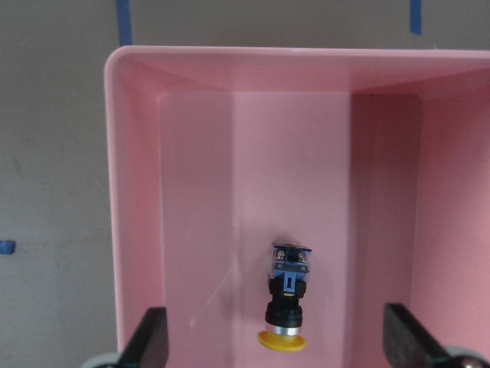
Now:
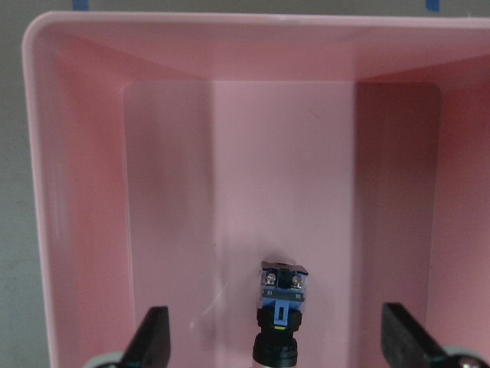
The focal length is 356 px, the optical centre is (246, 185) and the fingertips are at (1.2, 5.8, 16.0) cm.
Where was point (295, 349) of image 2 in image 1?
[300, 313]
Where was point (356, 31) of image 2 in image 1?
[352, 59]
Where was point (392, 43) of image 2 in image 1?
[379, 67]
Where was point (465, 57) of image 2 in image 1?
[439, 76]
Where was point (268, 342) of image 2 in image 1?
[278, 306]
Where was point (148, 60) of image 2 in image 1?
[187, 77]
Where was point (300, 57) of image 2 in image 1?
[307, 75]
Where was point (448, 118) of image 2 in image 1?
[429, 123]
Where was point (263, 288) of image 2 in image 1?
[274, 262]
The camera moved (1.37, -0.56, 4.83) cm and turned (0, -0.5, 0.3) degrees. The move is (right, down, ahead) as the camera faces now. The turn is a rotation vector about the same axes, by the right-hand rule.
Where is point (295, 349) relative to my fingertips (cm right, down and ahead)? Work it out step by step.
Match in image 1: (300, 313)
Lens distortion: small
Corrected for the turn = (300, 313) rotated by (0, 0.5, -0.3) degrees = (304, 313)
Shift in y = 313 - 349 = -36 px
Pixels from centre = 313 - 185 = 128 px
Depth = (focal length · move down - pixels from centre · move ahead) / shift = (356 · (-0.56) - 128 · 4.83) / (-36) = (-199.36 - 618.24) / (-36) = -817.6 / (-36) = 22.7 cm
Right of the camera = (x - centre x) · depth / focal length = (295 - 246) · 22.7 / 356 = 3.1 cm
Down from the camera = (y - centre y) · depth / focal length = (349 - 185) · 22.7 / 356 = 10.5 cm
From the fingertips = (right, down, depth) - fingertips = (3.1, 10.5, 22.7) - (1.2, 5.8, 16.0) = (1.9, 4.7, 6.7) cm
Between the fingers? no
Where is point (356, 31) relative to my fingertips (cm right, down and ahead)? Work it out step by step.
Match in image 1: (352, 59)
Lens distortion: small
Corrected for the turn = (352, 59) rotated by (0, 0.5, -0.3) degrees = (355, 58)
Shift in y = 58 - 31 = 27 px
Pixels from centre = 58 - 185 = -127 px
Depth = (focal length · move down - pixels from centre · move ahead) / shift = (356 · (-0.56) - (-127) · 4.83) / 27 = (-199.36 - (-613.41)) / 27 = 414.05 / 27 = 15.3 cm
Right of the camera = (x - centre x) · depth / focal length = (356 - 246) · 15.3 / 356 = 4.7 cm
Down from the camera = (y - centre y) · depth / focal length = (31 - 185) · 15.3 / 356 = -6.6 cm
From the fingertips = (right, down, depth) - fingertips = (4.7, -6.6, 15.3) - (1.2, 5.8, 16.0) = (3.5, -12.4, -0.7) cm
Between the fingers? no
